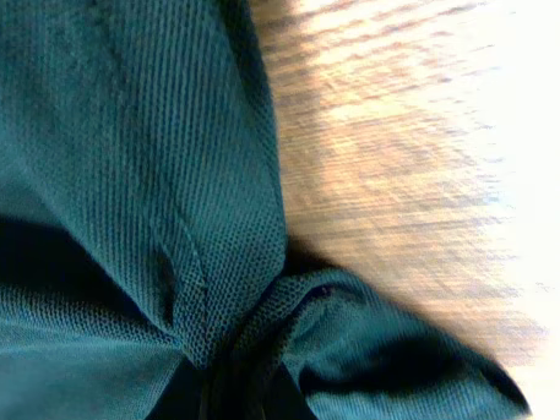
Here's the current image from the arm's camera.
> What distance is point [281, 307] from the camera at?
~0.085 m
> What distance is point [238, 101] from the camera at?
~0.064 m
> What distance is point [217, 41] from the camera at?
~0.059 m
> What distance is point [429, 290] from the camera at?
~0.088 m
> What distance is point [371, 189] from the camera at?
~0.073 m
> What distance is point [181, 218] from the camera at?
~0.076 m
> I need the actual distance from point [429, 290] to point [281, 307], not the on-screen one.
~0.032 m
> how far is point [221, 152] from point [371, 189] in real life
~0.028 m
